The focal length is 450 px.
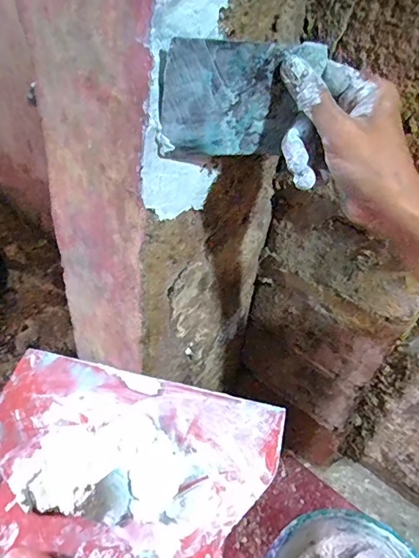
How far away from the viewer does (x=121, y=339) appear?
0.473 metres

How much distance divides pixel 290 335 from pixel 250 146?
0.306m

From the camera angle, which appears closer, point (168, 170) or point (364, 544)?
point (168, 170)

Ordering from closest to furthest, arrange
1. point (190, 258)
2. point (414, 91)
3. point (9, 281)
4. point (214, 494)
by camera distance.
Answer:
point (214, 494) → point (414, 91) → point (190, 258) → point (9, 281)

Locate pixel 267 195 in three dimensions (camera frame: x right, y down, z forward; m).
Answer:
(0.059, -0.086, 0.457)

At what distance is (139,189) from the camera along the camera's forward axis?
1.069 feet

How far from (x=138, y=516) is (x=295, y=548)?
1.026 ft

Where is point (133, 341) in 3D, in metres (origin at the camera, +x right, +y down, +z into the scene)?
(-0.078, 0.064, 0.458)

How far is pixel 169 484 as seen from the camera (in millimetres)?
303

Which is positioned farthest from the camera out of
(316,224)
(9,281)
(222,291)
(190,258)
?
(9,281)

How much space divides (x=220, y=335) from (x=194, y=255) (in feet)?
0.594

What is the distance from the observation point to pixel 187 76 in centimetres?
27.1

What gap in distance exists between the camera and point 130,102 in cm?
29.0

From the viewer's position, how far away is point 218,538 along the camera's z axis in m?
0.290

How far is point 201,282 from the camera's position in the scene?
17.91 inches

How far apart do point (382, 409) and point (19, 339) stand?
657mm

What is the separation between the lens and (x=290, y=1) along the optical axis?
0.329 m

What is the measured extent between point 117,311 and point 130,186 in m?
0.158

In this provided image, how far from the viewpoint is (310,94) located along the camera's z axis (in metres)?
0.280

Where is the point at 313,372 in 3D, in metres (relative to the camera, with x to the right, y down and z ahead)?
(0.134, 0.121, 0.577)

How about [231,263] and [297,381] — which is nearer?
[231,263]

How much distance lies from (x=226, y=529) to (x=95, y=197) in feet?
0.871

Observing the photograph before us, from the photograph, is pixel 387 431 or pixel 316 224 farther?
pixel 387 431
